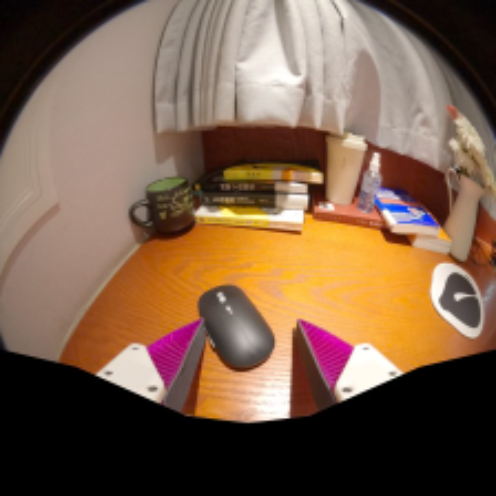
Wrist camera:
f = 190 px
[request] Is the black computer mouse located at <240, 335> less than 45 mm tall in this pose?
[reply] Yes
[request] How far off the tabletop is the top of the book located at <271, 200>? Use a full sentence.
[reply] Measured up from the tabletop, the highest point of the book located at <271, 200> is at 54 mm.
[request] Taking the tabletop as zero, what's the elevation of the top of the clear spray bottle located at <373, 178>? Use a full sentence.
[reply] Measured up from the tabletop, the highest point of the clear spray bottle located at <373, 178> is at 151 mm.
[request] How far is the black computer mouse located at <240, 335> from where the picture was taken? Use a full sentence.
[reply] The distance between the lens and the black computer mouse located at <240, 335> is 170 mm.
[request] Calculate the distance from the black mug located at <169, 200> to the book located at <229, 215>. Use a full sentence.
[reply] The distance separating the black mug located at <169, 200> and the book located at <229, 215> is roughly 119 mm.
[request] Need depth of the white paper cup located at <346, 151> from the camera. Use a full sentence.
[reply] In this image, the depth of the white paper cup located at <346, 151> is roughly 316 mm.
